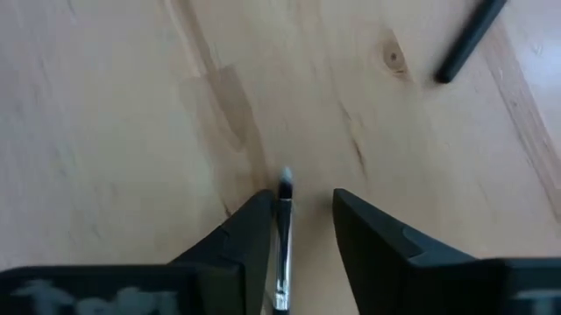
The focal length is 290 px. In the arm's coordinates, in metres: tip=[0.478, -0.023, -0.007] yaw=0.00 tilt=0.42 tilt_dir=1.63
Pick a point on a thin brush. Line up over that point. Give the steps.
Thin brush: at (284, 249)
Going straight down, the gripper lands at: (306, 203)
Gap right in the picture ≈ -0.008 m
Gap up in the picture ≈ -0.017 m
Picture right, in the arm's axes = (cos(yaw), sin(yaw)) = (cos(0.00), sin(0.00)) = (1.000, 0.000)
Picture up, in the arm's axes = (-sin(yaw), cos(yaw)) = (0.000, 1.000)
Move = gap right * picture right + gap up * picture up = -0.008 * (1.000, 0.000) + (-0.017) * (0.000, 1.000) = (-0.008, -0.017) m
New position = tip + move = (0.478, -0.023) + (-0.008, -0.017) = (0.470, -0.040) m
Length of the move = sqrt((-0.008)^2 + (-0.017)^2) = 0.019 m
Lined up before moving (within 0.02 m)? 0.019 < 0.02, so yes
